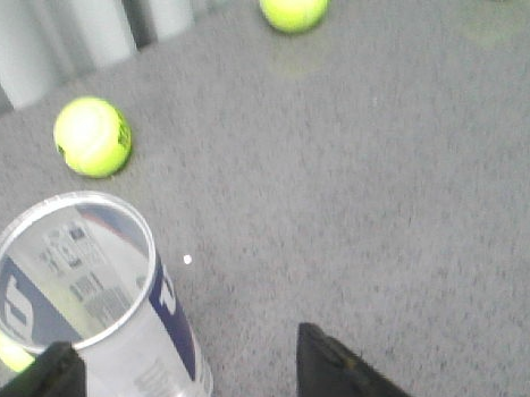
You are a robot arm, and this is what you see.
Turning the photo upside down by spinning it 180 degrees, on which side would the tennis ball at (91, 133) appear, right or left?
right

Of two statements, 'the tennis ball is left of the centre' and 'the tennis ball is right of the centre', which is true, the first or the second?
the first

